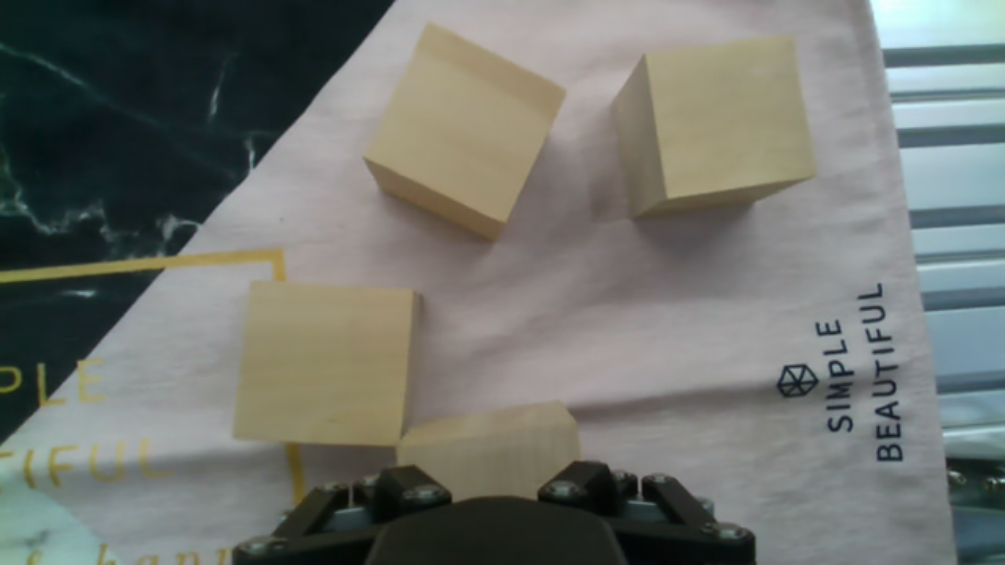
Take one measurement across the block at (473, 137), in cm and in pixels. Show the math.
Physical size ≈ 5.8 cm
Edge pixels: (392, 99), (531, 165)
Size in the image = √((531 − 392)² + (165 − 99)²) = 154 px
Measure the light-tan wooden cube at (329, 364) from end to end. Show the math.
Physical size ≈ 6.0 cm
Edge pixels: (242, 359), (407, 369)
Size in the image = √((407 − 242)² + (369 − 359)²) = 165 px
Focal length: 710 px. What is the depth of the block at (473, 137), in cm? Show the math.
Depth = focal length × physical size / size in the image = 710 × 5.8 / 154 = 26.7 cm
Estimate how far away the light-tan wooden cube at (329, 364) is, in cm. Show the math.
Depth = focal length × physical size / size in the image = 710 × 6.0 / 165 = 25.8 cm
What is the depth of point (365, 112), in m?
0.325
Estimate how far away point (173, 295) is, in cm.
31.5
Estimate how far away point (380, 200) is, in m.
0.324
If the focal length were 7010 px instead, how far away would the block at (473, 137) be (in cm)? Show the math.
Depth = focal length × physical size / size in the image = 7010 × 5.8 / 154 = 264.0 cm
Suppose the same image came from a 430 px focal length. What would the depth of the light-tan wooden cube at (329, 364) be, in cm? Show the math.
Depth = focal length × physical size / size in the image = 430 × 6.0 / 165 = 15.6 cm
